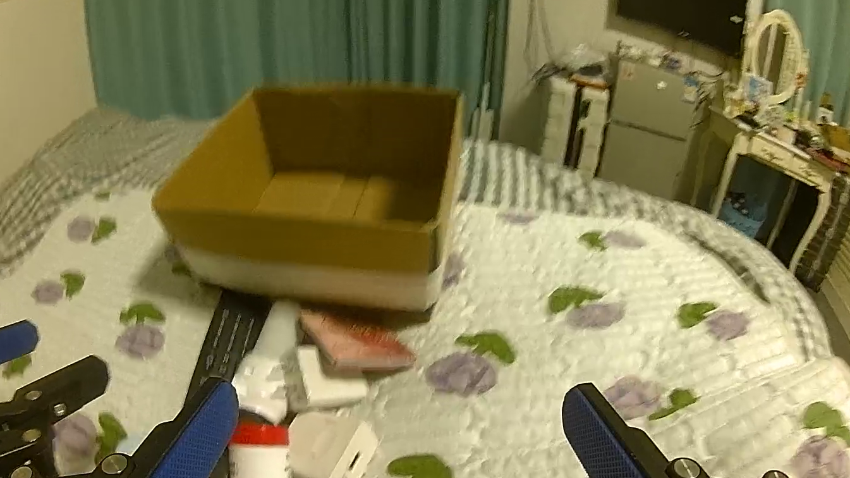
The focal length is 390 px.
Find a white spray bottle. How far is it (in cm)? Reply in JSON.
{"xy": [270, 369], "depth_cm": 23.8}
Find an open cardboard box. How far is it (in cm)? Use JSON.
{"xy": [301, 239], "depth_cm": 24.2}
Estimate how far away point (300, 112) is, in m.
0.36
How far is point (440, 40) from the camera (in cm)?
185.6
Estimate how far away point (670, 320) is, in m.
0.25
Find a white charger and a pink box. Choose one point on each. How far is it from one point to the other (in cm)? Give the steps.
White charger: pixel (333, 454), depth ≈ 20.4 cm
Pink box: pixel (361, 341), depth ≈ 26.4 cm
Offset across the image ≈ 5.8 cm
Depth offset = 26.4 − 20.4 = 6.0 cm
Total distance = √(offset across the image² + depth offset²) = √(5.8² + 6.0²) = 8.3 cm
